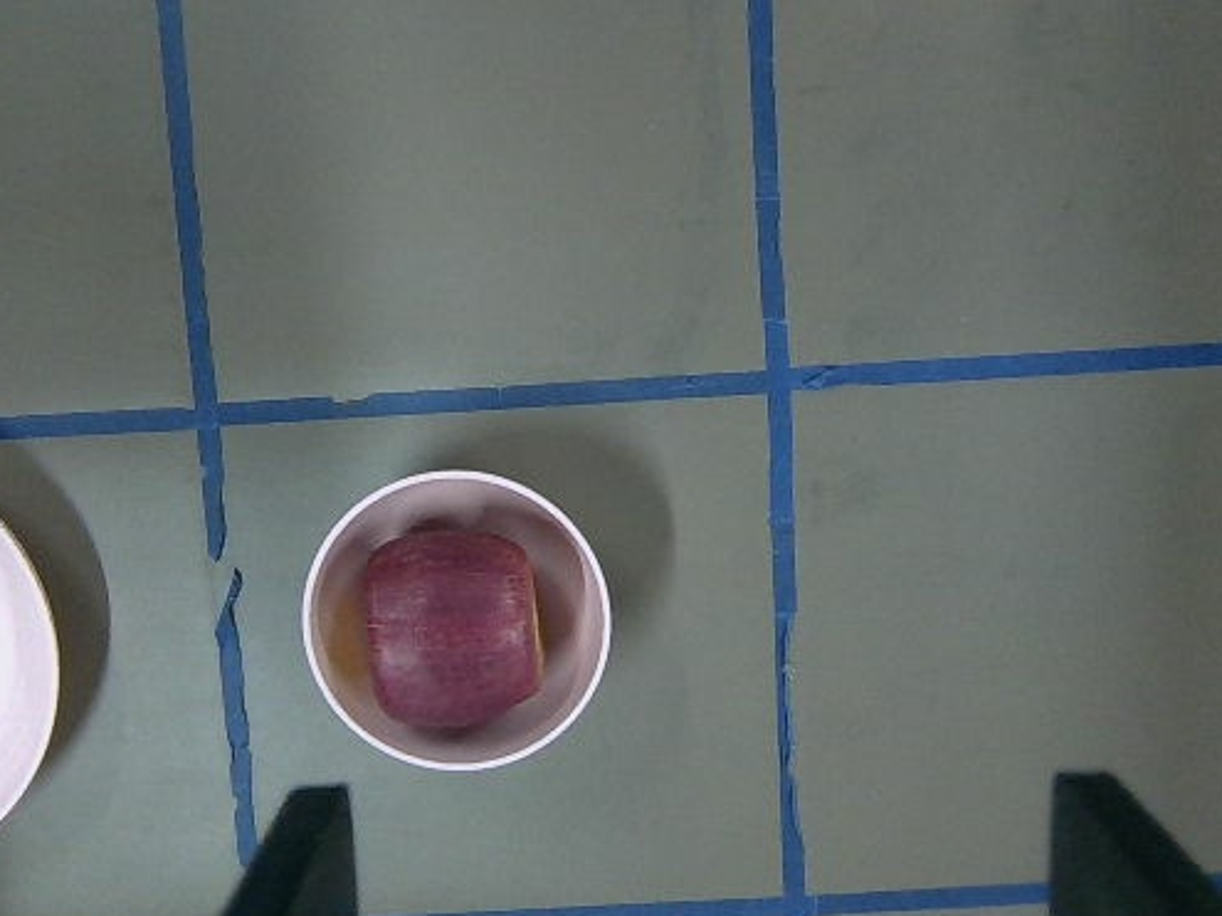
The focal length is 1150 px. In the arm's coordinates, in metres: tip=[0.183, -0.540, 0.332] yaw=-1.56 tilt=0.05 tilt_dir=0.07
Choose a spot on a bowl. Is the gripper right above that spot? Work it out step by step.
Bowl: pixel (453, 499)
Spot straight below the gripper: (647, 485)
Error right in the picture ~ -0.080 m
Error up in the picture ~ -0.001 m
Picture right, in the arm's axes = (cos(yaw), sin(yaw)) = (cos(-1.56), sin(-1.56)) = (0.011, -1.000)
Picture up, in the arm's axes = (-sin(yaw), cos(yaw)) = (1.000, 0.011)
Move = error right * picture right + error up * picture up = -0.080 * (0.011, -1.000) + (-0.001) * (1.000, 0.011) = (-0.002, 0.080) m
New position = tip + move = (0.183, -0.540) + (-0.002, 0.080) = (0.181, -0.460) m
Length of the move = sqrt((-0.002)**2 + 0.080**2) = 0.080 m
Lined up (within 0.02 m)? 0.080 >= 0.02, so no
